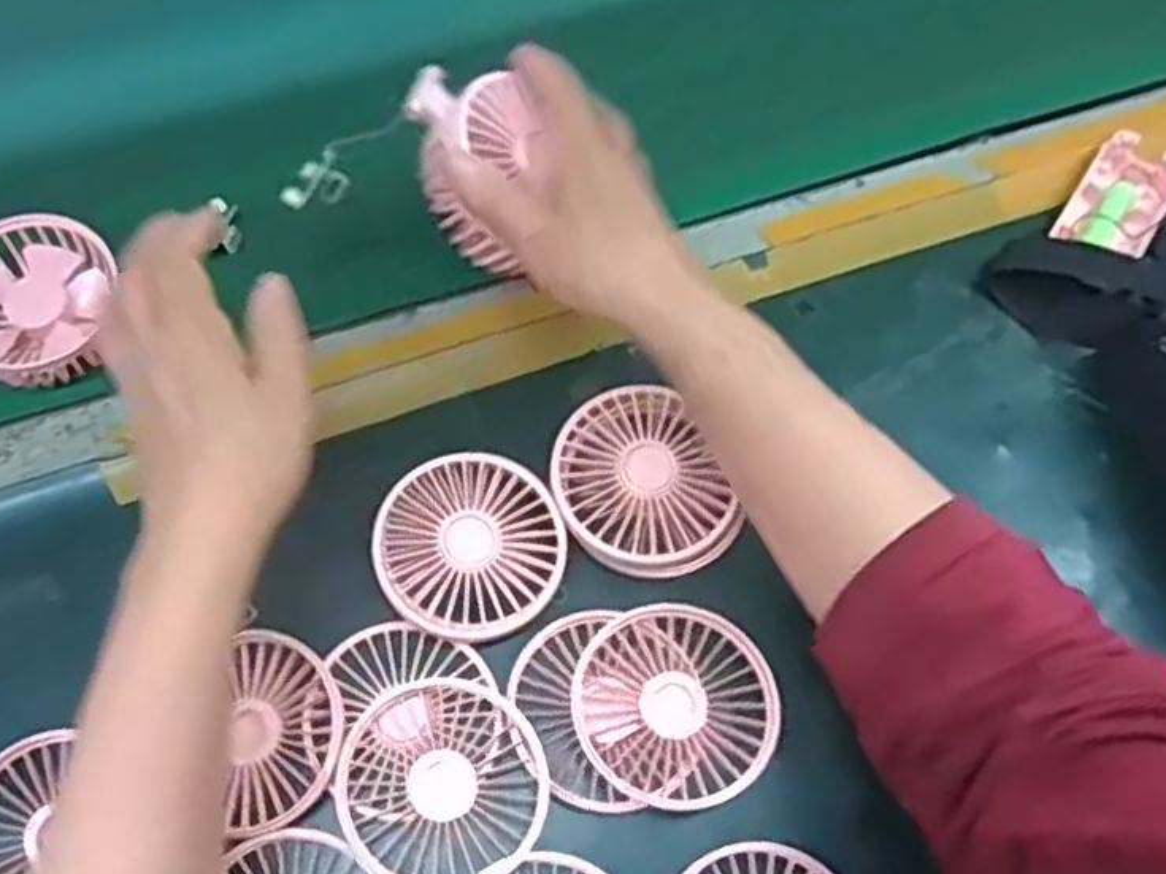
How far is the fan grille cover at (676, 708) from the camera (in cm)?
44.0
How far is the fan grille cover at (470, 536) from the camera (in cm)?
45.9
